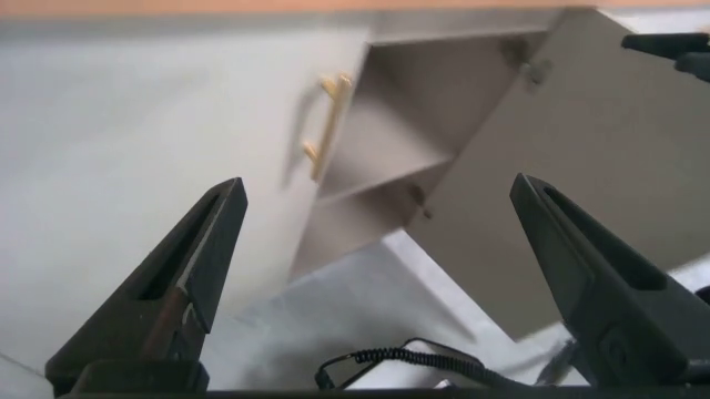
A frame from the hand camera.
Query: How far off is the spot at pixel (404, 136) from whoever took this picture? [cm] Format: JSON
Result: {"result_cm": 78.1}
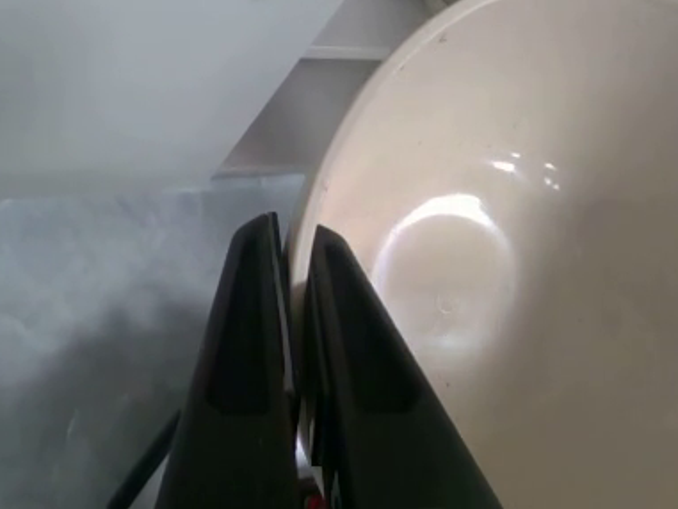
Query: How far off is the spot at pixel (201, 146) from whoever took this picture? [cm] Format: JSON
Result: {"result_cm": 60.5}
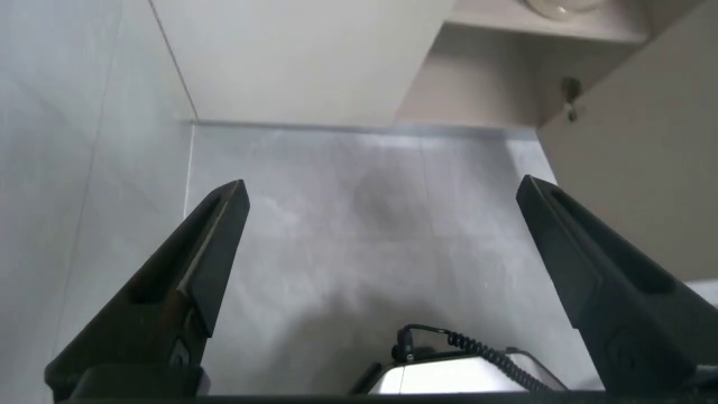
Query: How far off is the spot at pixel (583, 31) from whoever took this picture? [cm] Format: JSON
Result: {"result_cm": 61.3}
